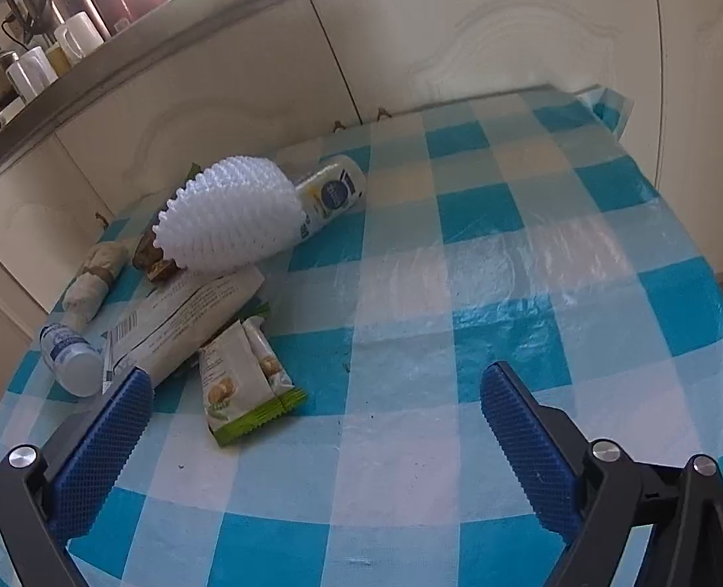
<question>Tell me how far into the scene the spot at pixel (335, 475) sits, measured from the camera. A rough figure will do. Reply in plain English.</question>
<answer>About 18 cm from the camera.</answer>
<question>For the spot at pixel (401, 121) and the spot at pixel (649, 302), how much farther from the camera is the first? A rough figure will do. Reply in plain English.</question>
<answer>By about 22 cm.</answer>
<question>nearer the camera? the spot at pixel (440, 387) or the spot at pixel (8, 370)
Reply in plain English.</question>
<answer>It looks like the spot at pixel (440, 387) is nearer.</answer>
